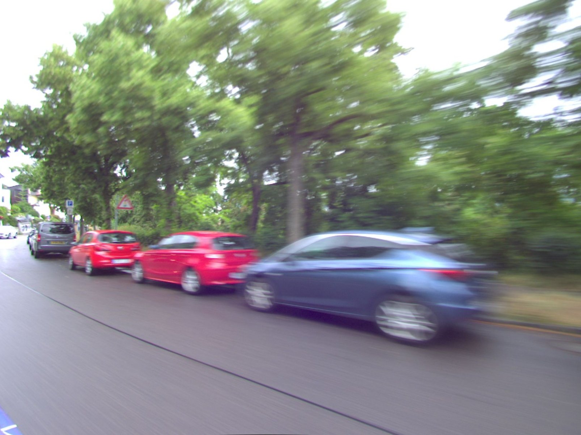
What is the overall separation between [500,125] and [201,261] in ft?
22.6

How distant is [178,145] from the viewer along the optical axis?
14452 mm

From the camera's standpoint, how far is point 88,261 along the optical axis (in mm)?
11299

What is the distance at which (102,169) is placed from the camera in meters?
18.6

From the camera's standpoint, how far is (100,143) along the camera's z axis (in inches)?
419

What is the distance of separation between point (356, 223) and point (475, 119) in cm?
681

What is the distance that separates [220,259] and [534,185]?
939cm

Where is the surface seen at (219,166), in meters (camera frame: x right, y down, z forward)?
(-2.49, -1.71, 12.49)

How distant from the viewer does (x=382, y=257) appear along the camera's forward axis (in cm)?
502

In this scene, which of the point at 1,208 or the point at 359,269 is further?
the point at 1,208

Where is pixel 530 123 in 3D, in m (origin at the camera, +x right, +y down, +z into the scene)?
(4.21, -1.62, 6.68)

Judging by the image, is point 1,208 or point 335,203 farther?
point 1,208

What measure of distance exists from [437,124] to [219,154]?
6091 mm

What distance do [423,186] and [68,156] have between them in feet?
52.2

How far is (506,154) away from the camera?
7.61 metres

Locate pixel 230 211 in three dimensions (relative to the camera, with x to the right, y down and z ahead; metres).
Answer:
(-6.17, -0.58, 36.34)

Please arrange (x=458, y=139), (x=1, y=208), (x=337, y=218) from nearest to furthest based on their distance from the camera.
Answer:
1. (x=458, y=139)
2. (x=337, y=218)
3. (x=1, y=208)

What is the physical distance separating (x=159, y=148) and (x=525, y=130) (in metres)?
10.8

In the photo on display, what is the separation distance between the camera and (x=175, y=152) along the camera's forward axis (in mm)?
13121

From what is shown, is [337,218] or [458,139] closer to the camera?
[458,139]

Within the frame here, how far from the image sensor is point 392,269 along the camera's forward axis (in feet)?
15.7

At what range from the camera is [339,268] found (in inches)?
207

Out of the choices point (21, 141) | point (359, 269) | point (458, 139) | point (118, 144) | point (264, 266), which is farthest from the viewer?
point (21, 141)
